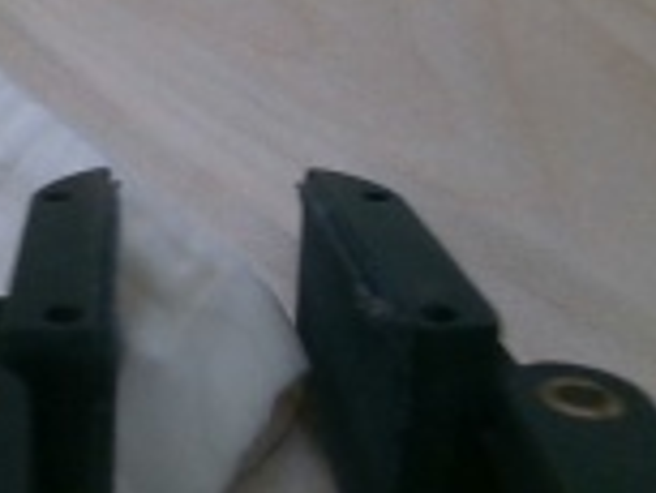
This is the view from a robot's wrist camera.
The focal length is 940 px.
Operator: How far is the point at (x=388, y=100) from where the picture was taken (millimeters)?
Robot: About 127 mm.
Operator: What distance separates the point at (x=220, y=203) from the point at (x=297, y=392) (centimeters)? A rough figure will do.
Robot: Best guess: 4 cm.
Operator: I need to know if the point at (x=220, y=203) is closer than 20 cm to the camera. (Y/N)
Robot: Y.
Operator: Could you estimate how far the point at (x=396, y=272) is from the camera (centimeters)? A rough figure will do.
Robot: Maybe 8 cm.
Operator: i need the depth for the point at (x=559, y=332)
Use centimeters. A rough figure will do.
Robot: Approximately 11 cm.
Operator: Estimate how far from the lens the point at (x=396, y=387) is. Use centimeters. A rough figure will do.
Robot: Its depth is about 7 cm.
